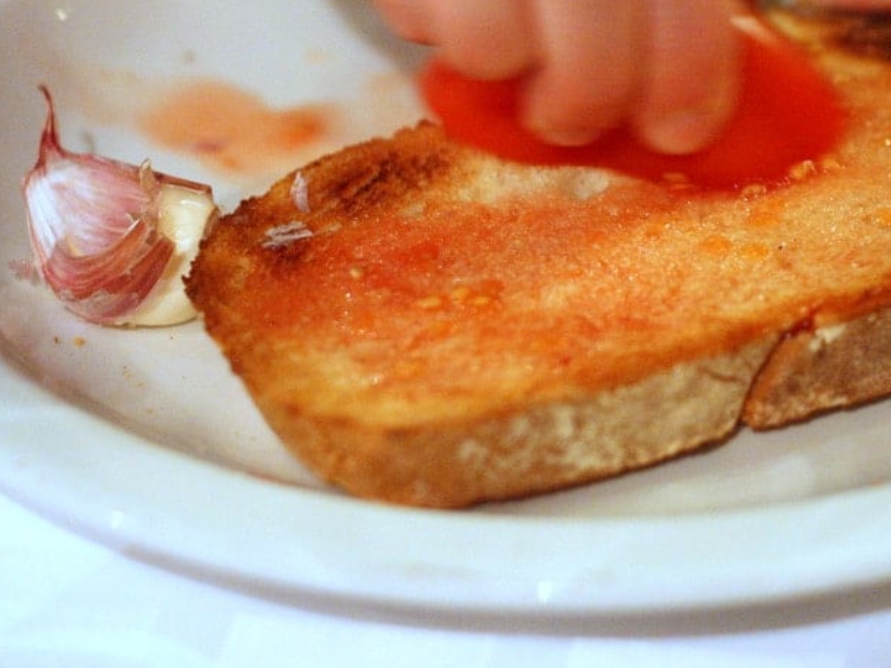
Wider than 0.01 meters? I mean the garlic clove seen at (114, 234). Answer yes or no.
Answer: yes
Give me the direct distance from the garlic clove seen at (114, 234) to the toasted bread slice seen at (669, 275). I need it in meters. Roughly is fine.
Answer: about 0.08 meters
